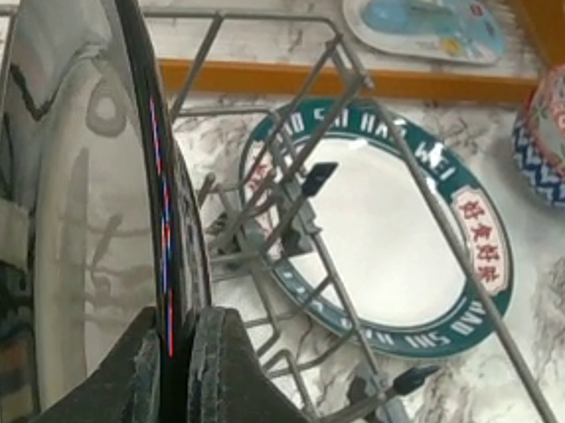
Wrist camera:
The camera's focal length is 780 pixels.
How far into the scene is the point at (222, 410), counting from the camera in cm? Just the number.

9.2

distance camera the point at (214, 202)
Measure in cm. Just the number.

48.9

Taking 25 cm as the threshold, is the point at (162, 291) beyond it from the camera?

No.

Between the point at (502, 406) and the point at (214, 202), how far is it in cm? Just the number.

22.1

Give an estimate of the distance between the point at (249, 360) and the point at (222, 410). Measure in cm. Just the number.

2.2

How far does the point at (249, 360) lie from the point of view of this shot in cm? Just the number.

11.4

